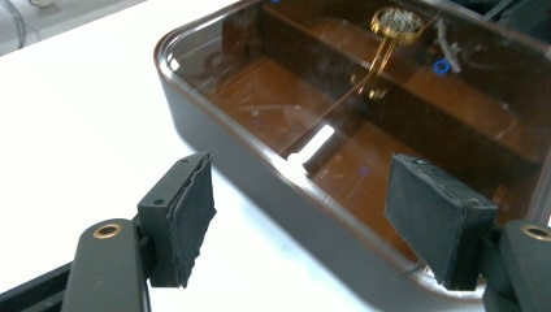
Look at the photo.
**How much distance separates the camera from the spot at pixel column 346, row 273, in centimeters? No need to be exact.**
16

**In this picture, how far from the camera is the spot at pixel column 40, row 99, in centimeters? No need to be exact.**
24

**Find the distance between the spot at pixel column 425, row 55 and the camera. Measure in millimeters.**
292

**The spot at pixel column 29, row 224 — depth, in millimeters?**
182

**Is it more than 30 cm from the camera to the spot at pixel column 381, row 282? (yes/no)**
no

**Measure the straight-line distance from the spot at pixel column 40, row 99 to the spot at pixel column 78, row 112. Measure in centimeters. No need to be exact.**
4

